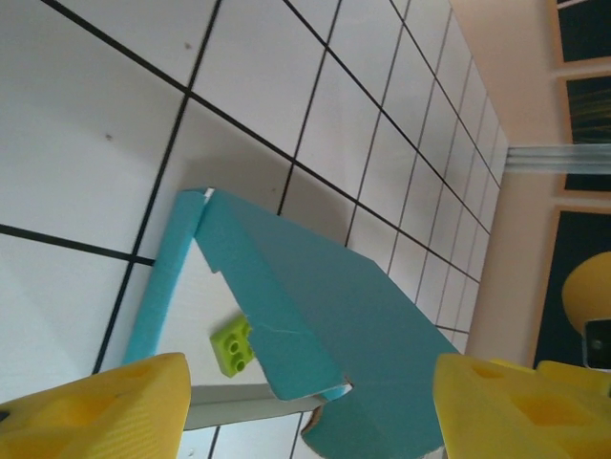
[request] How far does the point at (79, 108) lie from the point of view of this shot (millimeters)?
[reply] 178 mm
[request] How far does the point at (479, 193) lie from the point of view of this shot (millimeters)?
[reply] 670 mm
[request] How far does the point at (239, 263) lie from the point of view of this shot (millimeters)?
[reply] 178 mm
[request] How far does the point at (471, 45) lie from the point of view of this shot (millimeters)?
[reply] 536 mm
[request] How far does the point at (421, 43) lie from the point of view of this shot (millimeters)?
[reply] 432 mm
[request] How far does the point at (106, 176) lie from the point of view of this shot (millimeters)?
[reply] 191 mm
